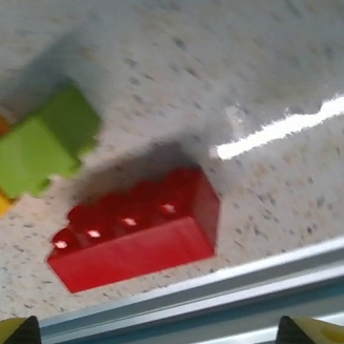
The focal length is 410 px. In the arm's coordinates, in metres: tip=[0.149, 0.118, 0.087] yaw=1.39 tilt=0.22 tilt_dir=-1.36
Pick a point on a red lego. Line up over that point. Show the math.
Red lego: pixel (135, 228)
Where the gripper would land: (188, 210)
Error right in the picture ≈ -0.019 m
Error up in the picture ≈ -0.009 m
Picture right, in the arm's axes = (cos(yaw), sin(yaw)) = (cos(1.39), sin(1.39)) = (0.180, 0.984)
Picture up, in the arm's axes = (-sin(yaw), cos(yaw)) = (-0.984, 0.180)
Move = error right · picture right + error up · picture up = -0.019 · (0.180, 0.984) + (-0.009) · (-0.984, 0.180) = (0.005, -0.020) m
Target = tip + move = (0.149, 0.118) + (0.005, -0.020) = (0.154, 0.098) m
Length of the move = √(0.005² + (-0.020)²) = 0.021 m
Lined up to begin with (within 0.02 m)? 0.021 ≥ 0.02, so no
